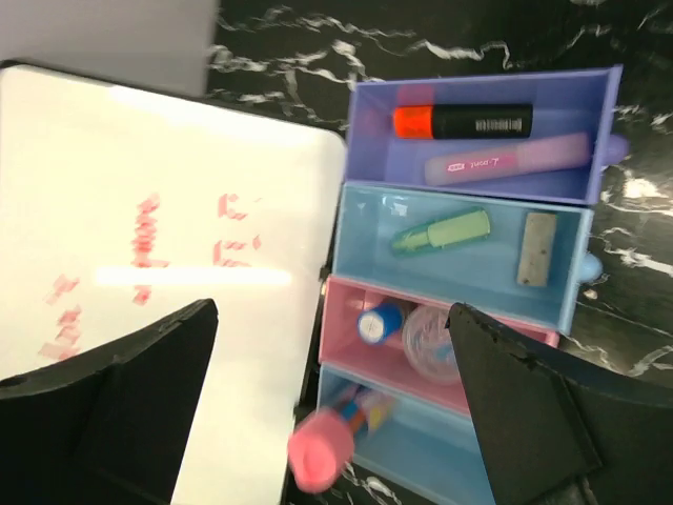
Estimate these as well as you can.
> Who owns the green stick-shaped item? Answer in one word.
Unknown
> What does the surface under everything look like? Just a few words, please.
Black with white marble veining
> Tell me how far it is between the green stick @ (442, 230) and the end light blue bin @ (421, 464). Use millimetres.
Going straight from the green stick @ (442, 230) to the end light blue bin @ (421, 464) covers 192 millimetres.
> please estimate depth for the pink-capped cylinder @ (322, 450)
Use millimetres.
The pink-capped cylinder @ (322, 450) appears at a camera distance of 279 millimetres.
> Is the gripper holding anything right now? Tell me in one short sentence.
No, its jaws are open and it doesn't appear to be gripping anything.
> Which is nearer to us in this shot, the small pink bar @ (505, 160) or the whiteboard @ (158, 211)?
Of the small pink bar @ (505, 160) and the whiteboard @ (158, 211), the camera is closer to the small pink bar.
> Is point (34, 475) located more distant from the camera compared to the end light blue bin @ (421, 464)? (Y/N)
N
